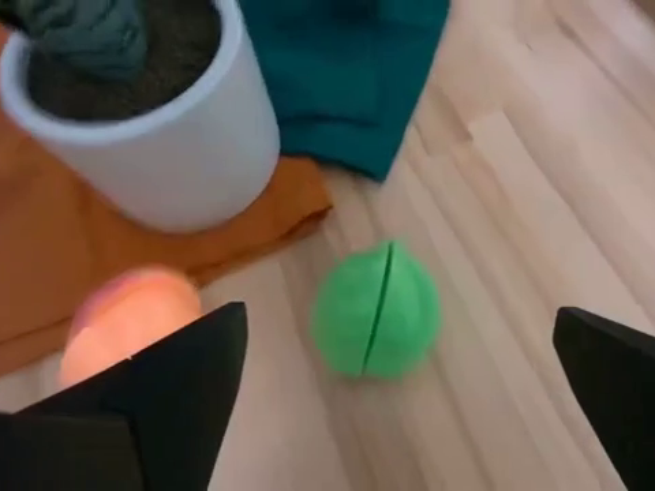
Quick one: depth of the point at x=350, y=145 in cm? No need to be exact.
23
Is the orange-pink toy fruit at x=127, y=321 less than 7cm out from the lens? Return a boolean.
false
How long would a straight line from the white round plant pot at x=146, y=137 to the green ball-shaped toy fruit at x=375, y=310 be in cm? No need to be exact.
10
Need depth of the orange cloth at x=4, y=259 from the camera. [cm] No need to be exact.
22
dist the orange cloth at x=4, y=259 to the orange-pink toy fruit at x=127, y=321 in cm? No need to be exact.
11
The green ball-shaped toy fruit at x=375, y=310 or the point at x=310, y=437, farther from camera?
point at x=310, y=437
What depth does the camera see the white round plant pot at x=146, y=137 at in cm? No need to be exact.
16
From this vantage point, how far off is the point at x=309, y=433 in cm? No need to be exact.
18
